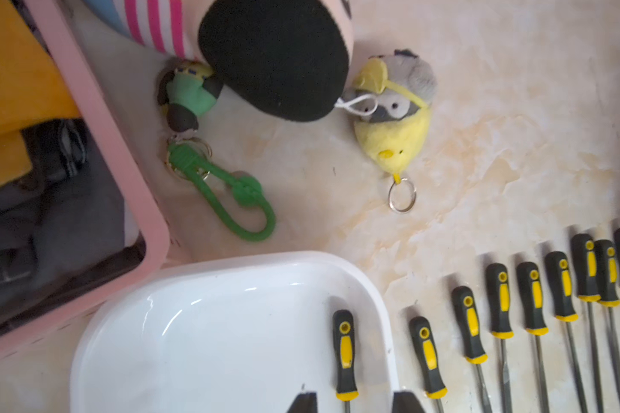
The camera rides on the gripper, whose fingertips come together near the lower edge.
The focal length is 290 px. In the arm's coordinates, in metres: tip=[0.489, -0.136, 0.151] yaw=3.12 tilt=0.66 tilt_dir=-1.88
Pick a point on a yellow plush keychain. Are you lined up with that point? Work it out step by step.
Yellow plush keychain: pixel (389, 94)
Where the gripper would land if lowered straight down: (315, 342)
Error right in the image ≈ 0.044 m
Error up in the image ≈ 0.168 m
Image right, in the arm's axes = (cos(yaw), sin(yaw)) = (cos(3.12), sin(3.12)) = (-1.000, 0.022)
Image up, in the arm's axes = (-sin(yaw), cos(yaw)) = (-0.022, -1.000)
Move = error right × image right + error up × image up = 0.044 × (-1.000, 0.022) + 0.168 × (-0.022, -1.000) = (-0.048, -0.167) m
New position = tip + move = (0.489, -0.136) + (-0.048, -0.167) = (0.441, -0.303) m
Distance to move = √((-0.048)² + (-0.167)²) = 0.174 m
Lined up (within 0.02 m)? 0.174 ≥ 0.02, so no
